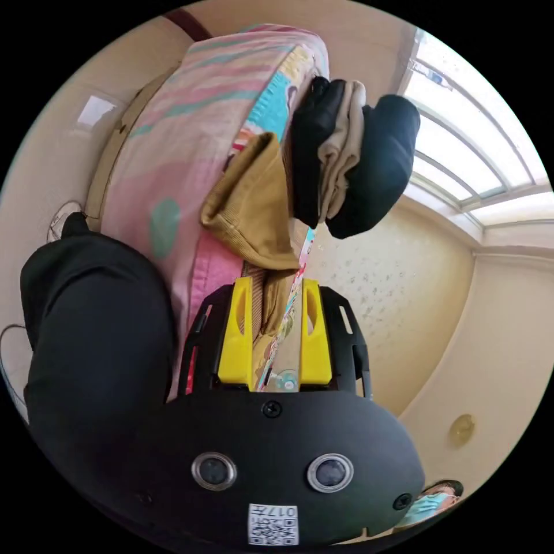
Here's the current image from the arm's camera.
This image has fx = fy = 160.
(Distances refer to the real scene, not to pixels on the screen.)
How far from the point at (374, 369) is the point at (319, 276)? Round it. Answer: Approx. 1.6 meters.
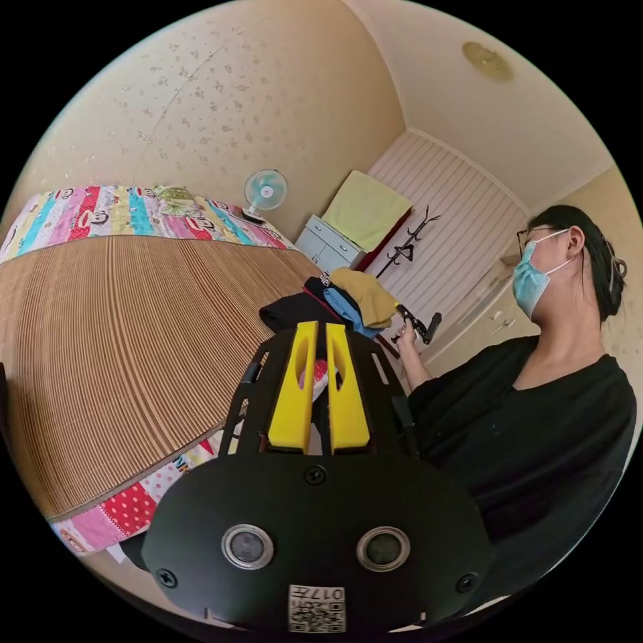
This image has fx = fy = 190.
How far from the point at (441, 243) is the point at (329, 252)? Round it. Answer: Approx. 1.7 meters.
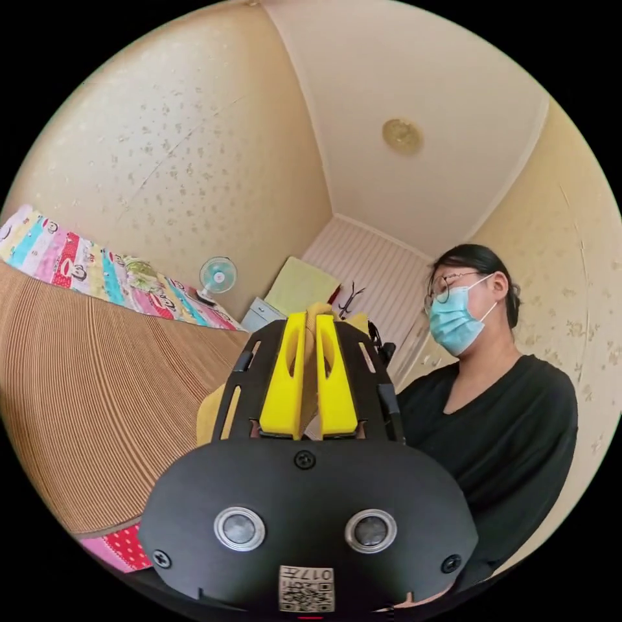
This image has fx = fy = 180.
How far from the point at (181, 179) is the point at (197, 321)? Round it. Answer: Approx. 1.4 meters.
